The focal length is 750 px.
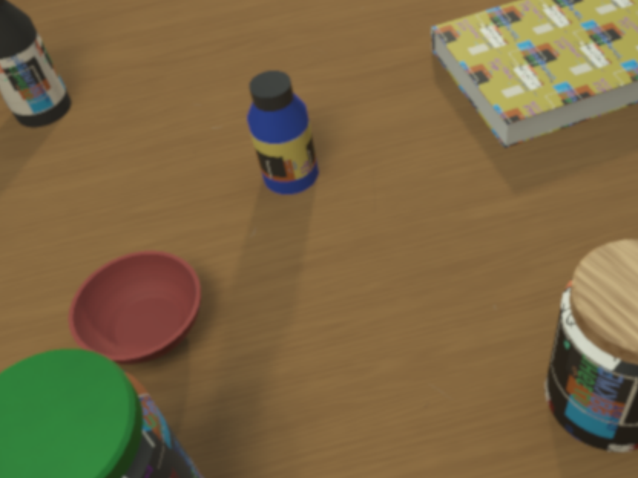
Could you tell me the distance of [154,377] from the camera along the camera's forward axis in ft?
1.649

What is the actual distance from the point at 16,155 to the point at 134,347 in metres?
0.248

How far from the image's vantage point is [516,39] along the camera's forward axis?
25.19 inches

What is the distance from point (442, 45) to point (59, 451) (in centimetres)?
48.2

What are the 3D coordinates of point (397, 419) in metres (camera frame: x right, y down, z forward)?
(0.049, 0.111, 0.459)

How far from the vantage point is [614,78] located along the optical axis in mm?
592

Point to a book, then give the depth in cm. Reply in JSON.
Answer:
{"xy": [577, 54], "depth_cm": 61.7}

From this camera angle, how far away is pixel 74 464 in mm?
308

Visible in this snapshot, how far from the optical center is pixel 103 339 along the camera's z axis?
517 mm

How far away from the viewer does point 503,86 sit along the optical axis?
60.3 centimetres

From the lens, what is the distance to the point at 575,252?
520 mm

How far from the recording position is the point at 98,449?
31.0cm

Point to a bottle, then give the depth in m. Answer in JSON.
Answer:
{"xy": [14, 55], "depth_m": 0.632}

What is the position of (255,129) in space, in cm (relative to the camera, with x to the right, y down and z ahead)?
(-4.5, -7.9, 55.0)

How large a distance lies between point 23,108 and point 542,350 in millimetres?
478
